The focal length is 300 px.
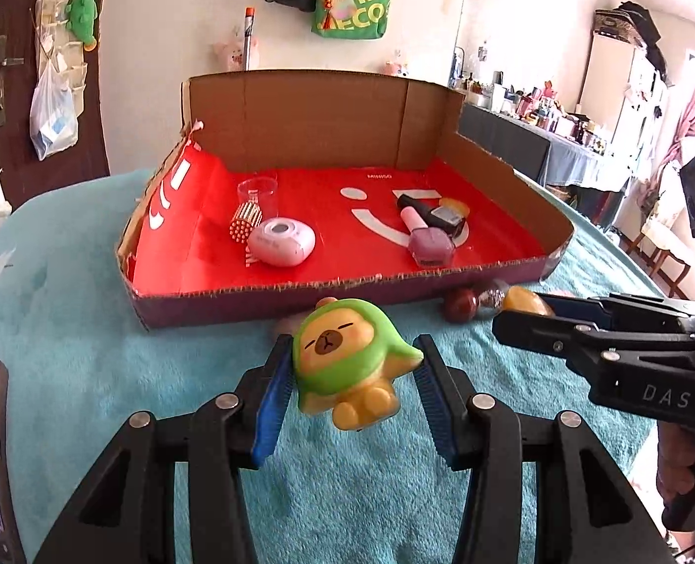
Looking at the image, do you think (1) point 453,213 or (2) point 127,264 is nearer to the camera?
(2) point 127,264

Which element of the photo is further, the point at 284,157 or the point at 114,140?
the point at 114,140

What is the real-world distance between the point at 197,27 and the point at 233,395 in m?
1.44

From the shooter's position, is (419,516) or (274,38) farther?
(274,38)

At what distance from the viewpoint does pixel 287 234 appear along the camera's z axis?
0.23 metres

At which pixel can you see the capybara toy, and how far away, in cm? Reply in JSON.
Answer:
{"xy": [347, 362], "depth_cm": 9.3}

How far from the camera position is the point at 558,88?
58.73 inches

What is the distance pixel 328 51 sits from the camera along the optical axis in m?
1.08

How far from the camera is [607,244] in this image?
1.167ft

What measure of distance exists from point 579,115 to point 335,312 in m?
2.44

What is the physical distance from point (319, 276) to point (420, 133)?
11.56 inches

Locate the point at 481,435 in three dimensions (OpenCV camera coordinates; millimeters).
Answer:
(35, 42, 68)

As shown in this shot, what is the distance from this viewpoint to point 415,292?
0.21 m

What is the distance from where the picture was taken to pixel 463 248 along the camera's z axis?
0.961 ft

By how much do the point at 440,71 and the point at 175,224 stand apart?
1624mm

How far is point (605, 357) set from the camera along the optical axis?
79mm

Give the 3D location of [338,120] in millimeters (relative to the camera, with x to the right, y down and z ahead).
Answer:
(-13, -210, 358)

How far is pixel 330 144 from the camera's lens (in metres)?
0.38
